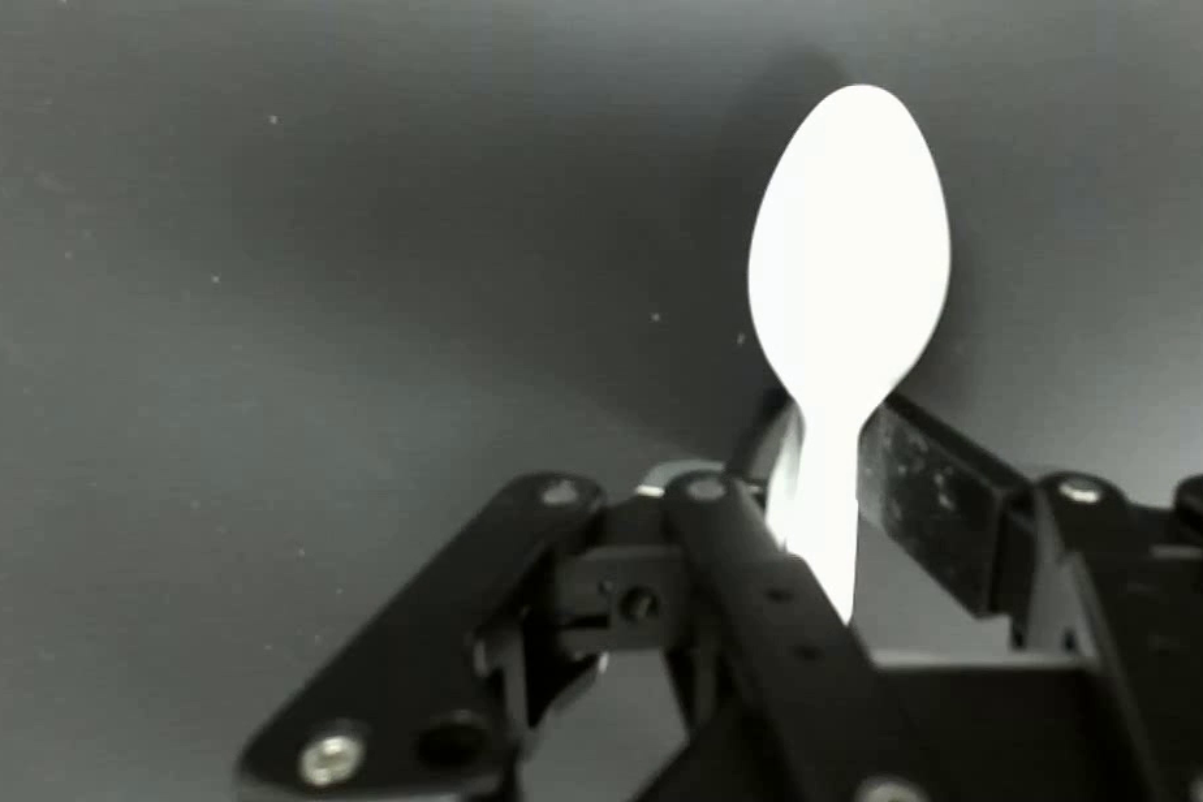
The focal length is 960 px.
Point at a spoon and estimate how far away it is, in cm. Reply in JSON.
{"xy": [848, 242], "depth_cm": 15.4}
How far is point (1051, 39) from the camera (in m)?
0.152
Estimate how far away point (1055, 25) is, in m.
0.151
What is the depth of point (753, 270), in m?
0.159
